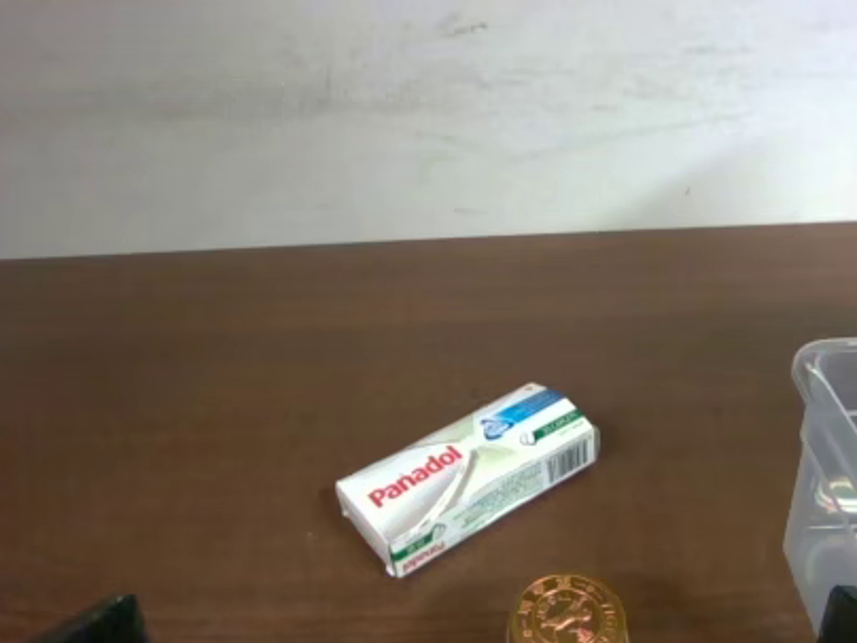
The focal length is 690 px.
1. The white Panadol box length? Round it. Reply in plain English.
Judging from the image, the white Panadol box is about 0.12 metres long.
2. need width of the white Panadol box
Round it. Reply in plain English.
The estimated width of the white Panadol box is 0.05 metres.
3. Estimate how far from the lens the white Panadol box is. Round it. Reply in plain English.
The depth at the white Panadol box is 0.31 metres.
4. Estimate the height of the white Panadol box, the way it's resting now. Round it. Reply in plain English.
As it sits, the white Panadol box is 0.03 metres tall.
